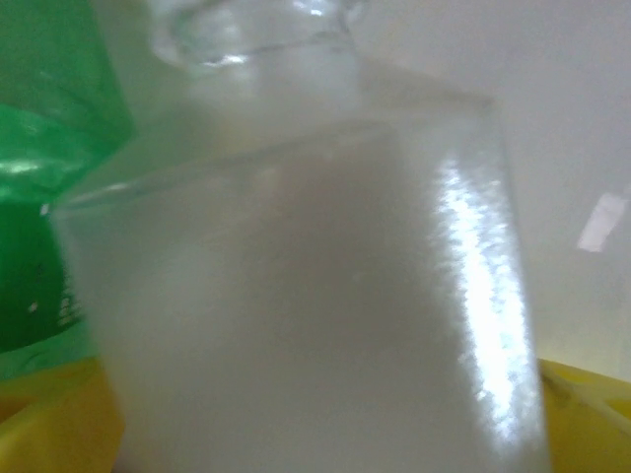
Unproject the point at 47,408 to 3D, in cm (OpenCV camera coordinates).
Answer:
(-4.6, 3.0, 6.7)

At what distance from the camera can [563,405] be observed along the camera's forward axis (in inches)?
2.87

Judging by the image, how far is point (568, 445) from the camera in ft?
0.234

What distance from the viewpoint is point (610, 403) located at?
0.069 meters

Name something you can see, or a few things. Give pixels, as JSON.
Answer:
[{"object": "green plastic bottle", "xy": [49, 148]}, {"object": "clear plastic bottle", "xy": [315, 297]}]

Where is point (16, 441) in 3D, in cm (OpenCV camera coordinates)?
(-4.6, 3.2, 6.0)

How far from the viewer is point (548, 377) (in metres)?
0.079

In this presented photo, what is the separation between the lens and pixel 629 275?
0.117m

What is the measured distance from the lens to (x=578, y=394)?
0.234ft

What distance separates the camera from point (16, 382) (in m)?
0.075

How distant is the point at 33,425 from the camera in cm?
6.3
